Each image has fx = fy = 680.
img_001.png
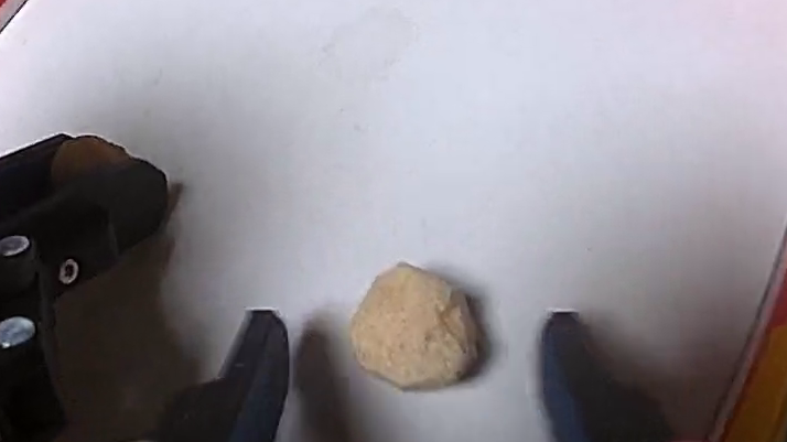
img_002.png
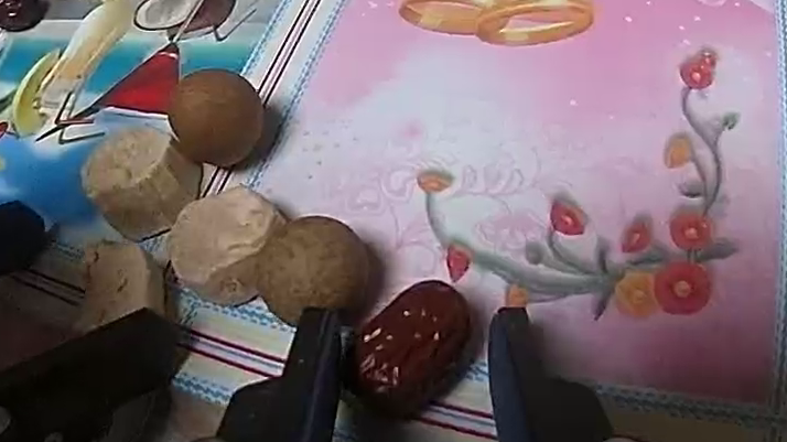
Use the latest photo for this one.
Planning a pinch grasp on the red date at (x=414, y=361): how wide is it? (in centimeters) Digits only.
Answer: 2.7
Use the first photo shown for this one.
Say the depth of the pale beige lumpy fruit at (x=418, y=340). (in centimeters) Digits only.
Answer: 11.7
